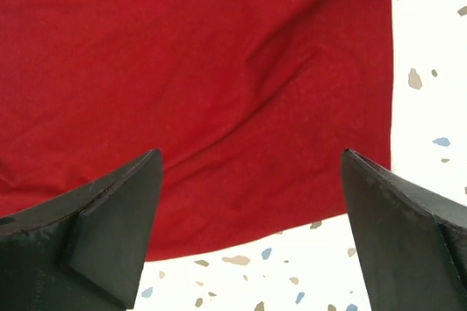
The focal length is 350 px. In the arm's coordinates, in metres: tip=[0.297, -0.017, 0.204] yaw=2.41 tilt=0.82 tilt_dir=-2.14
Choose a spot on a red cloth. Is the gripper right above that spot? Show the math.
Red cloth: pixel (210, 31)
Spot straight below the gripper: (287, 120)
Gap right in the image ≈ -0.075 m
Gap up in the image ≈ 0.086 m
Image right, in the arm's axes = (cos(yaw), sin(yaw)) = (cos(2.41), sin(2.41)) = (-0.744, 0.668)
Image up, in the arm's axes = (-sin(yaw), cos(yaw)) = (-0.668, -0.744)
Move = gap right × image right + gap up × image up = -0.075 × (-0.744, 0.668) + 0.086 × (-0.668, -0.744) = (-0.002, -0.114) m
Goal = tip + move = (0.297, -0.017) + (-0.002, -0.114) = (0.295, -0.131) m
Length of the move = √((-0.002)² + (-0.114)²) = 0.114 m
Lined up (within 0.02 m)? 0.114 ≥ 0.02, so no
